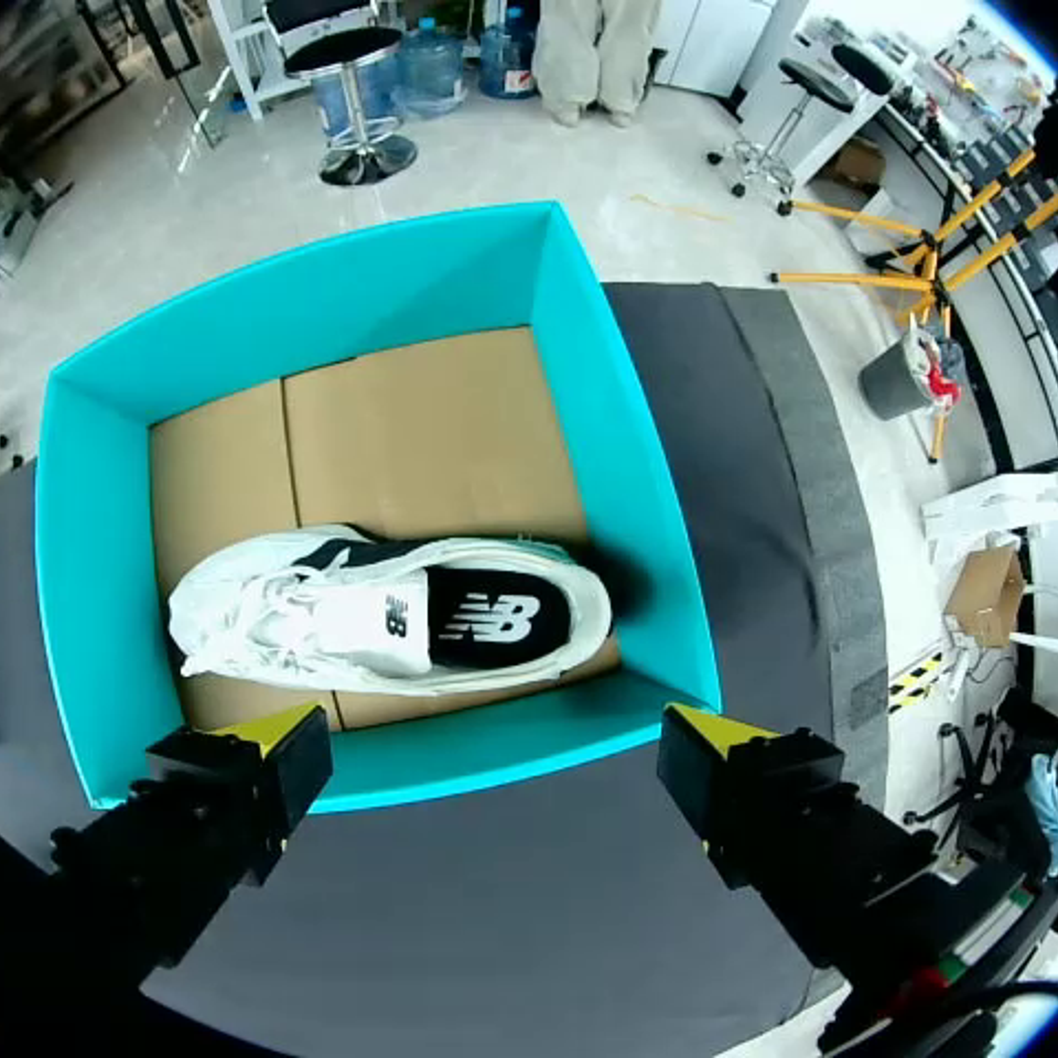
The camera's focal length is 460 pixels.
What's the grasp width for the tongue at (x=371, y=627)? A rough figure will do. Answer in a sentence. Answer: For the tongue at (x=371, y=627), the width is 4 cm.
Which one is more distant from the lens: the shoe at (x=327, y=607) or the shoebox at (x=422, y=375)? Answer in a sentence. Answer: In terms of distance to the camera, between the shoe at (x=327, y=607) and the shoebox at (x=422, y=375) the larger belongs to the shoebox.
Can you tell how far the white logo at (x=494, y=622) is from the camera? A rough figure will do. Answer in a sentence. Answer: From the viewpoint of this photo, the white logo at (x=494, y=622) is 28 cm away.
